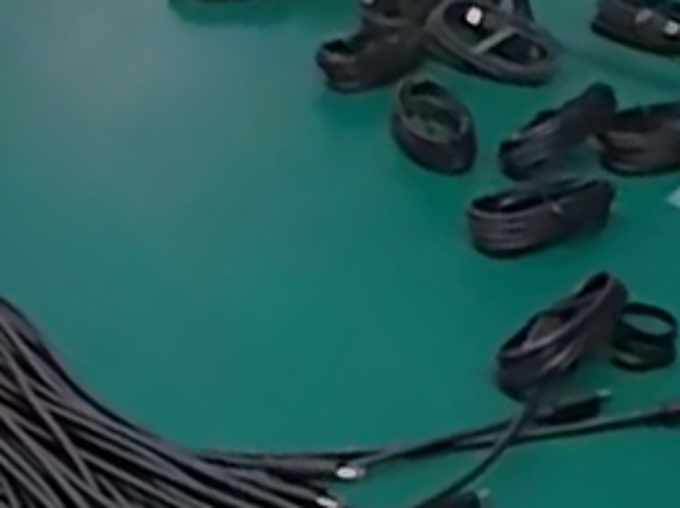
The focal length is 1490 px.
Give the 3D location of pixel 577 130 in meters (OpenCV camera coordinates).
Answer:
(0.122, -0.063, 0.779)

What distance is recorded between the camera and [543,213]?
71.5cm

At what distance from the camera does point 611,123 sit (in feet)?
2.566

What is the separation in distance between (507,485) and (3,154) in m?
0.482

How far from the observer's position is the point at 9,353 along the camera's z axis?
55.9 centimetres

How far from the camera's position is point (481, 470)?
563mm

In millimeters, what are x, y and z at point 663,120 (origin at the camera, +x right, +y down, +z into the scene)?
(167, -69, 788)

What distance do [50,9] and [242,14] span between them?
0.144m

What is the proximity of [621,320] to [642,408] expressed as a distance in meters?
0.059

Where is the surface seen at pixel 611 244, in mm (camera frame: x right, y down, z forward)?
(127, -4, 712)

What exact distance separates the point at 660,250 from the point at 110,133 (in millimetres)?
380

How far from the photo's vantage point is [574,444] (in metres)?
0.591

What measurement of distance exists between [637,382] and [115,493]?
9.48 inches

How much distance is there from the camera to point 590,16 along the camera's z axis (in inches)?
35.89

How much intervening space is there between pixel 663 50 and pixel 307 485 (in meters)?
0.491

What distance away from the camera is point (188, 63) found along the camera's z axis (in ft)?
3.103

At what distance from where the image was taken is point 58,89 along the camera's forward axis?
3.145 feet

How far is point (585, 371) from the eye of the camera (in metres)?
0.624
